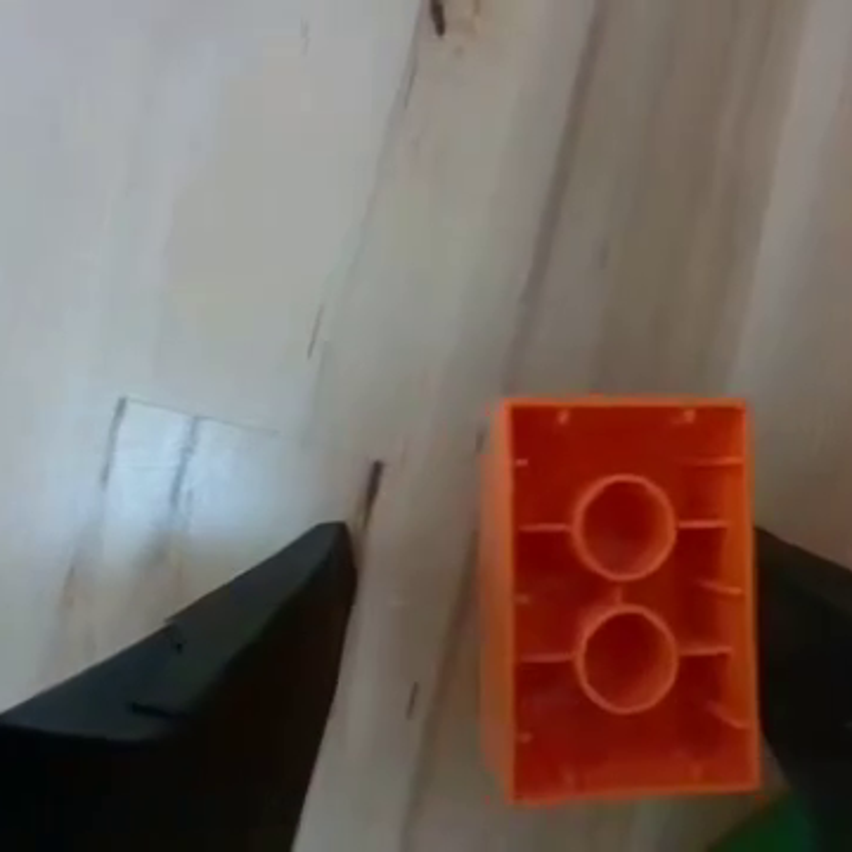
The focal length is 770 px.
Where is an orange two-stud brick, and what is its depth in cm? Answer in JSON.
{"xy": [625, 595], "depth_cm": 8.5}
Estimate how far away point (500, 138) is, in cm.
10.7
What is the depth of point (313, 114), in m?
0.10
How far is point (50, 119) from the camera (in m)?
0.10
